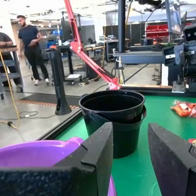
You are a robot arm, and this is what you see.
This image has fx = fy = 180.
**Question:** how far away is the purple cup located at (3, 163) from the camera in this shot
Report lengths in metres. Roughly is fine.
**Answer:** From the viewpoint of this photo, the purple cup located at (3, 163) is 0.2 metres away.

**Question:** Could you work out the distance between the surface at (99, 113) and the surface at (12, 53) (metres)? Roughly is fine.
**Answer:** The Euclidean distance from the surface at (99, 113) to the surface at (12, 53) measures 4.2 metres.

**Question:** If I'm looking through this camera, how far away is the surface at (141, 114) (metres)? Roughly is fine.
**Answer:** The camera sees the surface at (141, 114) at a depth of 0.4 metres.

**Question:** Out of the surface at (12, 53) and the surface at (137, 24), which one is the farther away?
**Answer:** For the surface at (12, 53) versus the surface at (137, 24), the deeper object is the surface at (137, 24).

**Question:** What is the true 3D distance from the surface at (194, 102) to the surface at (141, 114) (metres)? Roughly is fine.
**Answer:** The real-world distance between the surface at (194, 102) and the surface at (141, 114) is approximately 0.4 metres.

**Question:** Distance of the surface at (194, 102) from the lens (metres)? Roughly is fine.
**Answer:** In this image, the depth of the surface at (194, 102) is roughly 0.6 metres.

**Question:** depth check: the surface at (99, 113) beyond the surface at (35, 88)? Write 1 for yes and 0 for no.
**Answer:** 0

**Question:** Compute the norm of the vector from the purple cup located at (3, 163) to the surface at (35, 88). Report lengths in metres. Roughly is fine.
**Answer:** Going straight from the purple cup located at (3, 163) to the surface at (35, 88) covers 4.4 metres.

